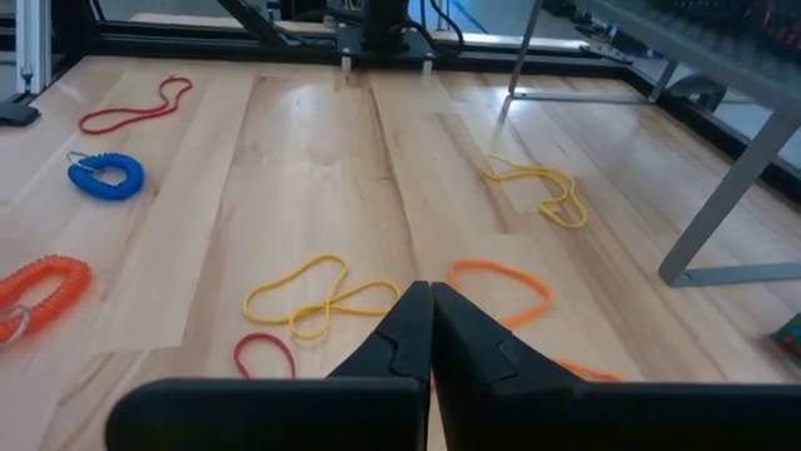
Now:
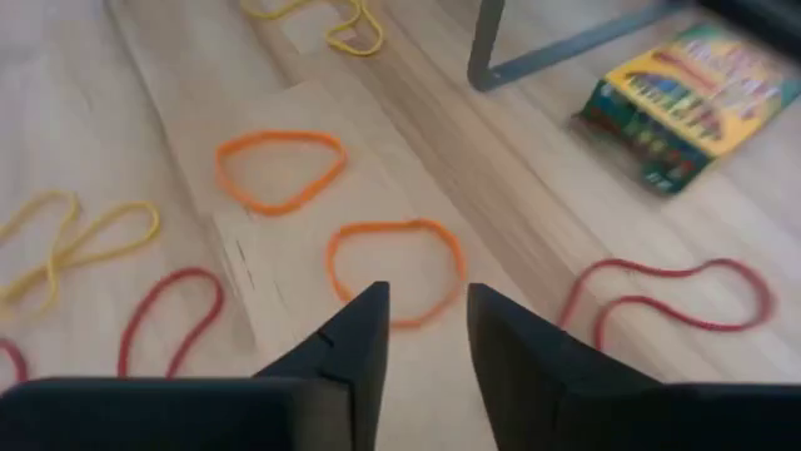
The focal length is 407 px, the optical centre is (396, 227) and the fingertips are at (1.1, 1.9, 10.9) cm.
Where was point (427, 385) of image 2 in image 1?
out of view
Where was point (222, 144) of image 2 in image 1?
[456, 261]
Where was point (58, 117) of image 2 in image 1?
[342, 206]
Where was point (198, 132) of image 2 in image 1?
[437, 246]
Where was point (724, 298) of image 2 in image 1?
out of view
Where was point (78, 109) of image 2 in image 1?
[355, 204]
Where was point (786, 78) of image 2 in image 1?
out of view
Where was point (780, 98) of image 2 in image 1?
out of view
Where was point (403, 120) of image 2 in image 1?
[596, 287]
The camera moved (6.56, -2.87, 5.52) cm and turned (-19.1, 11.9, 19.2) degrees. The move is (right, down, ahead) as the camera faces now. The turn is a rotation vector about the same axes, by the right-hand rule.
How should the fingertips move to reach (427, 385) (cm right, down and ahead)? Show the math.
Match in image 1: out of view, so can't triangulate
Depth by eye ≈ 16.0 cm
Right of the camera = (x − centre x) × depth / focal length = (427 − 396) × 16.0 / 407 = 1.2 cm
Down from the camera = (y − centre y) × depth / focal length = (385 − 227) × 16.0 / 407 = 6.2 cm
Offset = (right, down, depth) − fingertips = (1.2, 6.2, 16.0) − (1.1, 1.9, 10.9) = (0.1, 4.3, 5.1) cm
Between the fingers? no
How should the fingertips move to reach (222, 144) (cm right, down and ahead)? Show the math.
Match in image 1: (456, 261)
Lens distortion: small
With the camera's turn undone = (456, 261) rotated by (19.1, -11.9, -19.2) degrees = (357, 117)
Parallax in x = 357 − 222 = 135 px
Pixels from centre = 357 − 396 = -39 px
Depth = (focal length × move right − pixels from centre × move ahead) / parallax = (407 × 6.56 − (-39) × 5.52) / 135 = (2669.92 − (-215.28)) / 135 = 2885.2 / 135 = 21.4 cm
Right of the camera = (x − centre x) × depth / focal length = (222 − 396) × 21.4 / 407 = -9.1 cm
Down from the camera = (y − centre y) × depth / focal length = (144 − 227) × 21.4 / 407 = -4.4 cm
Offset = (right, down, depth) − fingertips = (-9.1, -4.4, 21.4) − (1.1, 1.9, 10.9) = (-10.2, -6.3, 10.5) cm
Between the fingers? no
